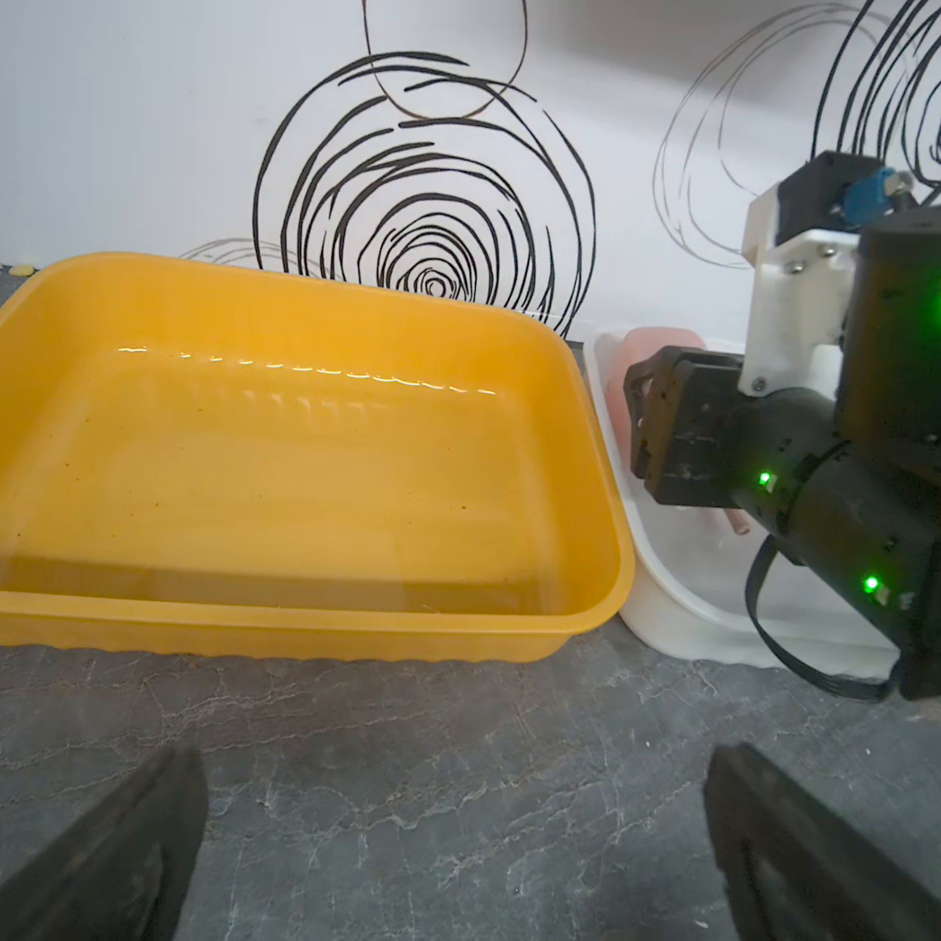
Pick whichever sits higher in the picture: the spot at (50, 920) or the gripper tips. the gripper tips
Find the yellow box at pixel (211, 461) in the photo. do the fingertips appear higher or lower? lower
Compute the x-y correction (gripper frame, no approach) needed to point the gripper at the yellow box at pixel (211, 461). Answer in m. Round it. left: 0.16 and down: 0.07
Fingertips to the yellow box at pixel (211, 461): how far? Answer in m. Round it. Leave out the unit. 0.30
